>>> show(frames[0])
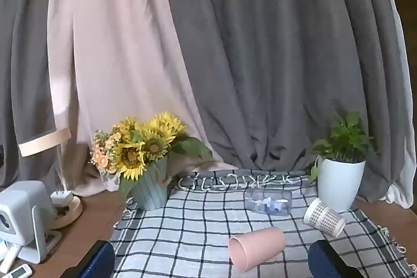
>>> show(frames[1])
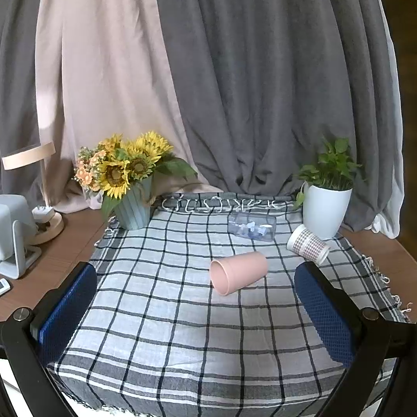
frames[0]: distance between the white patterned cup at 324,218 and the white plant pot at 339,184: 11.8 centimetres.
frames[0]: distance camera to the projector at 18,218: 40.0 centimetres.
